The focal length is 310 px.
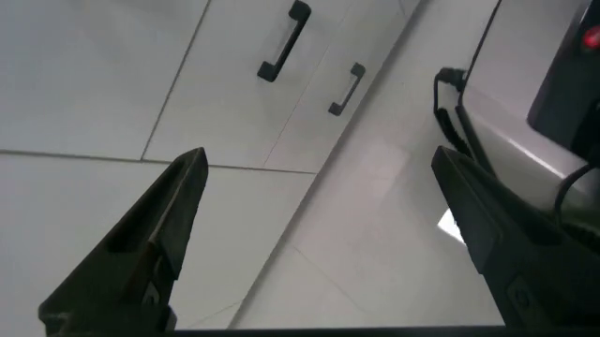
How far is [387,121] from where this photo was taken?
2.465 feet

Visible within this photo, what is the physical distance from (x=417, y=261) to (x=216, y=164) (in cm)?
52.1

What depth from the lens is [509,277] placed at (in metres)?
0.082

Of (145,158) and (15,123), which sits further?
(145,158)

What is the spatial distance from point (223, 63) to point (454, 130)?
1.427 ft

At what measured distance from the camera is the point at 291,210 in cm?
70.3

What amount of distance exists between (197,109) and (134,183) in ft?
0.366

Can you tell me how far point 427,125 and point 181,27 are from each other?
1.931 feet

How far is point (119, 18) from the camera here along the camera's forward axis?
24.9 cm

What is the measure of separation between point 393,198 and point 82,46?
65.5 centimetres

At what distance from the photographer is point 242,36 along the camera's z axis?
0.351 metres

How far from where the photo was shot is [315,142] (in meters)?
0.622

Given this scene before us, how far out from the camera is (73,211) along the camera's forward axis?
0.307m

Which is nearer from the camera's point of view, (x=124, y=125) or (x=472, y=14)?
(x=124, y=125)

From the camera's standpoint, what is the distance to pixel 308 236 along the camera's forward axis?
2.694 ft

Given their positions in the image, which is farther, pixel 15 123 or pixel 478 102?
pixel 478 102

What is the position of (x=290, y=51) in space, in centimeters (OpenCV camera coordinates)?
(-1.0, -15.6, 39.1)

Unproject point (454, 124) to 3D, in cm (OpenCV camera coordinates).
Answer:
(29.4, -8.9, 56.8)

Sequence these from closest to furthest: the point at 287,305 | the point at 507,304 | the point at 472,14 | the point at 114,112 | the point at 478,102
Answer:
the point at 507,304, the point at 114,112, the point at 478,102, the point at 472,14, the point at 287,305

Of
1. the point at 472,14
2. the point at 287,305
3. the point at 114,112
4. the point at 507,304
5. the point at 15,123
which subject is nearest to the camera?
the point at 507,304

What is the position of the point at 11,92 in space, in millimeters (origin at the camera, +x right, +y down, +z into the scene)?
(-211, -59, 222)

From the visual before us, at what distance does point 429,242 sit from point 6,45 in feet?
2.421

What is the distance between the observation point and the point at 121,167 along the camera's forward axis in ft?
1.056
